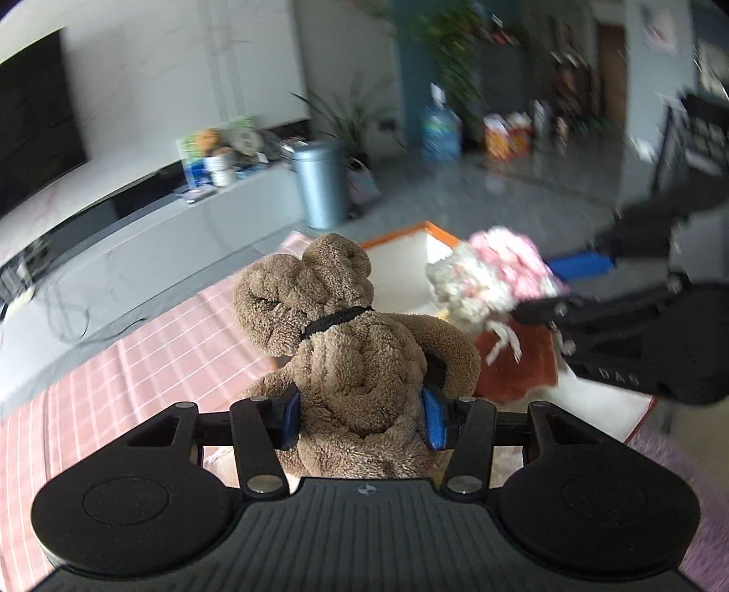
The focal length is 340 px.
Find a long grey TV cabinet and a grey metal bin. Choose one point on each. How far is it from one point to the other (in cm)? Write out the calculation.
Long grey TV cabinet: pixel (160, 237), depth ≈ 124.4 cm
Grey metal bin: pixel (319, 182), depth ≈ 144.5 cm
Difference across the image ≈ 72.6 cm
Depth difference = 144.5 - 124.4 = 20.1 cm
Distance = √(difference across the image² + depth difference²) = √(72.6² + 20.1²) = 75.3 cm
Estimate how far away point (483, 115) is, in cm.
218.9
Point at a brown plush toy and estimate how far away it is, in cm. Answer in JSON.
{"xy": [346, 328], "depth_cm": 12.9}
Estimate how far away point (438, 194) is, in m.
1.799
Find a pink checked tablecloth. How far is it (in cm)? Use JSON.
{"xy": [151, 364], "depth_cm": 39.0}
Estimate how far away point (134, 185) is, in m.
1.267
